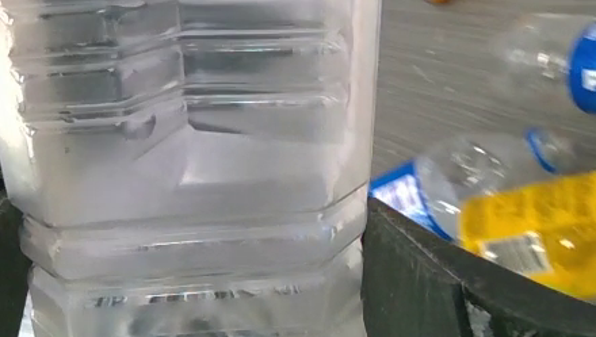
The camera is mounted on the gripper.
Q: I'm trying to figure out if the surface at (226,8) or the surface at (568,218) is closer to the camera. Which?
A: the surface at (226,8)
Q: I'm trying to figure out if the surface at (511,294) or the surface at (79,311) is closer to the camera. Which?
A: the surface at (511,294)
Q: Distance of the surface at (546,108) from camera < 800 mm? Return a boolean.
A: true
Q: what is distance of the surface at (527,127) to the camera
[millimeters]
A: 450 mm
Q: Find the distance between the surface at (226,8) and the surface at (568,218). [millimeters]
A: 270 mm
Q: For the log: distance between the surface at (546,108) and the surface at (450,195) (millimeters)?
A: 98 mm
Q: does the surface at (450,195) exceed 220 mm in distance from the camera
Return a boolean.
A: true
